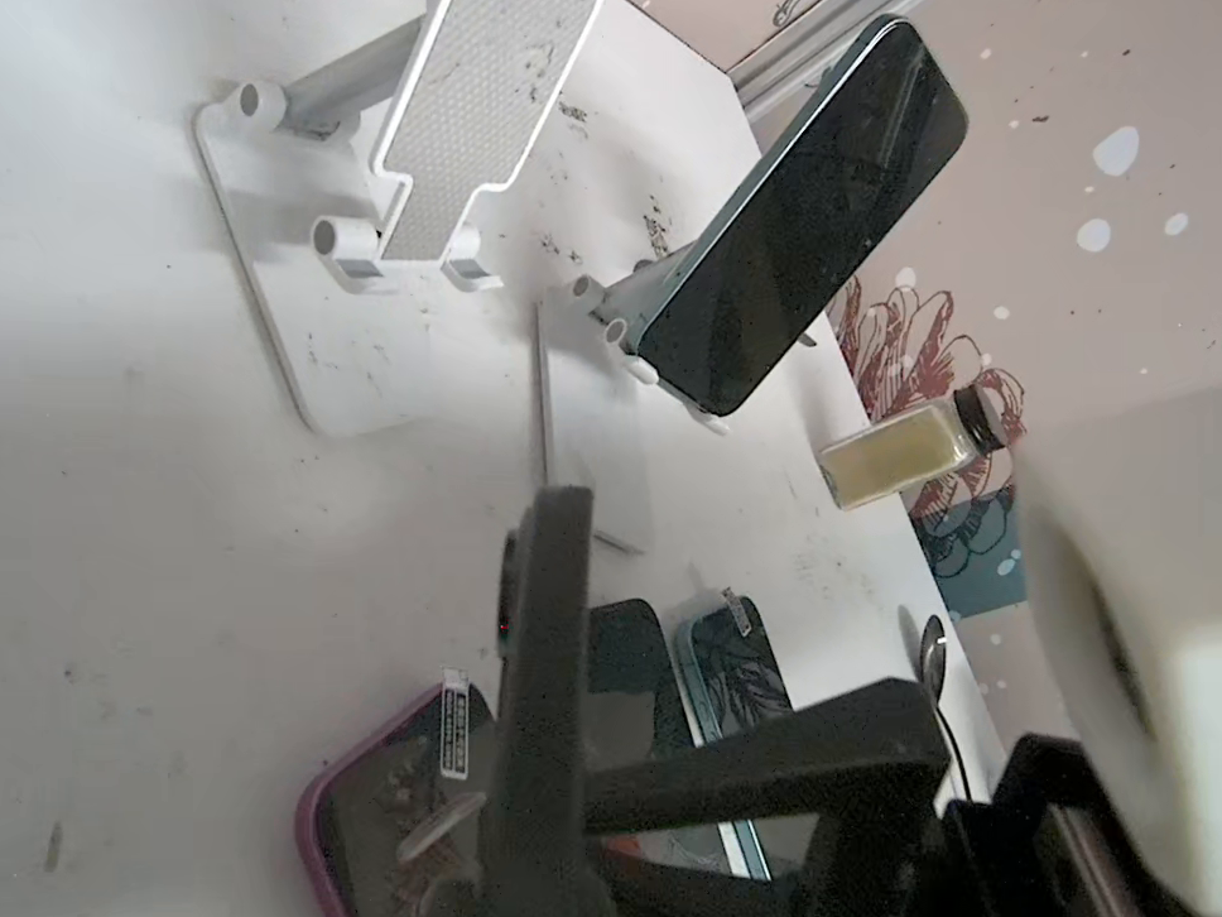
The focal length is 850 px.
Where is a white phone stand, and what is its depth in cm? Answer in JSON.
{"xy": [360, 246], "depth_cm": 24.8}
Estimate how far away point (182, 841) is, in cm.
18.9
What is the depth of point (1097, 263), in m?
0.67
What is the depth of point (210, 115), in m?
0.27
